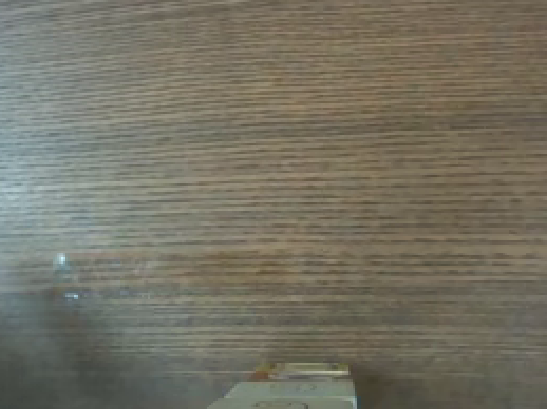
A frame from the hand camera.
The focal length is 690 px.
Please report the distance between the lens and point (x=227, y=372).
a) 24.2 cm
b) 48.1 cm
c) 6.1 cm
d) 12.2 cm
a
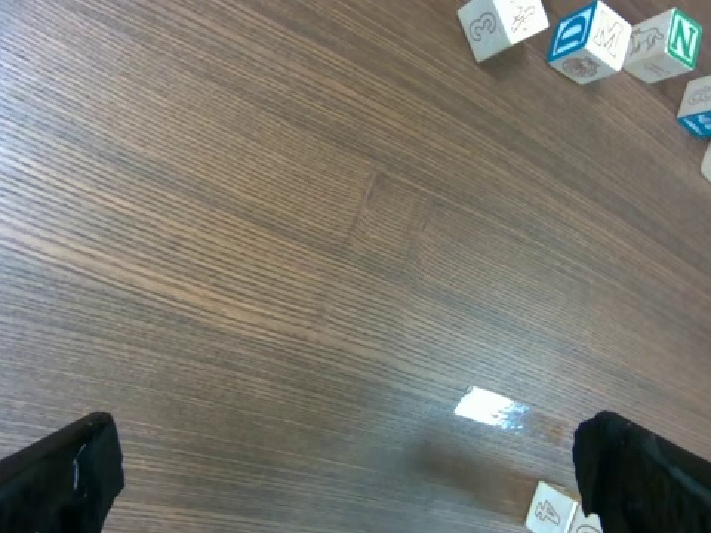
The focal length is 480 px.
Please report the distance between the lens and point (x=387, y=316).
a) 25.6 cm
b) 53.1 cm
a
